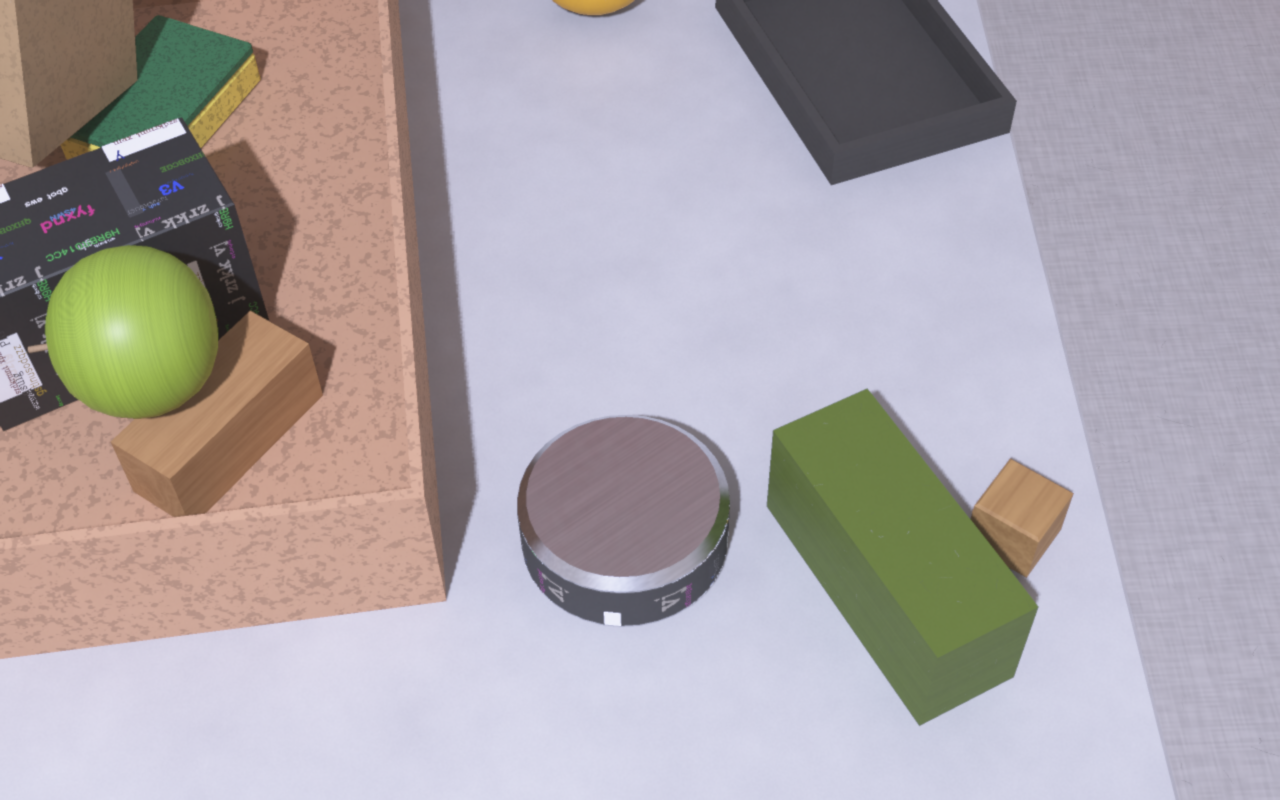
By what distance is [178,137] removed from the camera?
0.710 metres

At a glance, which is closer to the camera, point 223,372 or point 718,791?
point 718,791

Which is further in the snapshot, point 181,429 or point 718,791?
point 181,429

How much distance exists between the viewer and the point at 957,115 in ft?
2.610

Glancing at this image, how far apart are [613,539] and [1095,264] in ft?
3.959

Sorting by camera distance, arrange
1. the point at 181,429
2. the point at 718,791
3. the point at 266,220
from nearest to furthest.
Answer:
1. the point at 718,791
2. the point at 181,429
3. the point at 266,220

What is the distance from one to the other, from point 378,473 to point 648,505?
0.413 ft

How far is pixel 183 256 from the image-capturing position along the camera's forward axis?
27.20 inches

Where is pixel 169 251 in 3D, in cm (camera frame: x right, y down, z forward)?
(-19.8, -6.3, 68.5)

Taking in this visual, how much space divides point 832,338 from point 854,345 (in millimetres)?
11

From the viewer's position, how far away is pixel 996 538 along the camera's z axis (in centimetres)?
65.3

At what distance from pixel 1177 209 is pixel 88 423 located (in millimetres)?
1355

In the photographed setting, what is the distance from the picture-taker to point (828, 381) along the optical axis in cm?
72.3

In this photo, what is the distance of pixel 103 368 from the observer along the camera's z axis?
61.9 cm

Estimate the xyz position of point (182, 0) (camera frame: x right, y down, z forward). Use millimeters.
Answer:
(-249, -217, 884)

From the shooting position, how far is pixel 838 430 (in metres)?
0.639

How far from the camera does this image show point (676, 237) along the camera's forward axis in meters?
0.778
